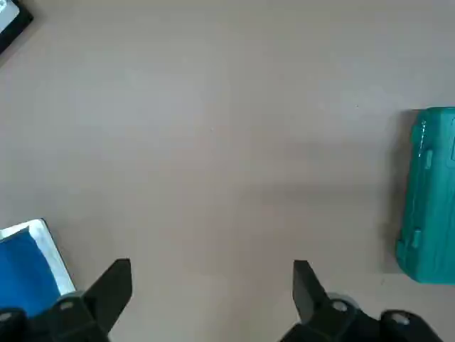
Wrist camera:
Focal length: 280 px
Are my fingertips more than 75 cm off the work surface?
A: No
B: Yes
A
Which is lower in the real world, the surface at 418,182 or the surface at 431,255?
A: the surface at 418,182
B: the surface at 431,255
A
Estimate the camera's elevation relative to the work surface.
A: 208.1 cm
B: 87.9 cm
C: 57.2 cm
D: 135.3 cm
C
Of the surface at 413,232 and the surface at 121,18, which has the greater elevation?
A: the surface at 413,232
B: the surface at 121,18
A
